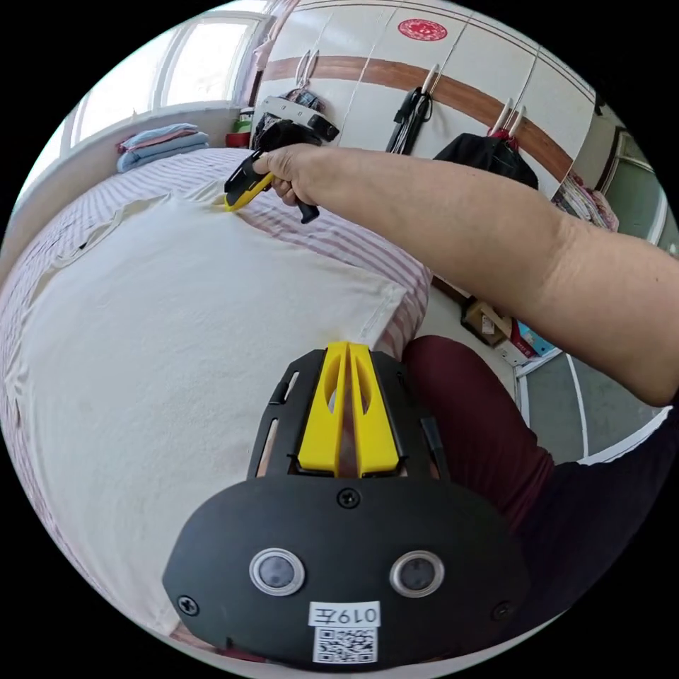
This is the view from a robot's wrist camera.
please estimate depth for the point at 286,264
Roughly is fine.

0.32 metres.

I want to know how far the point at 474,387 is from the point at 485,438. Roughly is fine.

0.09 metres.

which is nearer, the point at 206,271 or the point at 208,213

The point at 206,271.

The point at 492,341 or the point at 474,387, which one's closer?

The point at 474,387.

Out of the point at 411,286 and the point at 485,438, which is closer in?

The point at 485,438.

Calculate the distance from the point at 492,341 to the point at 411,286. Roughly is fine.

1.89 metres.

Give the 3D distance separating the point at 208,213 and the point at 286,264. Roughly is fine.

0.31 metres.

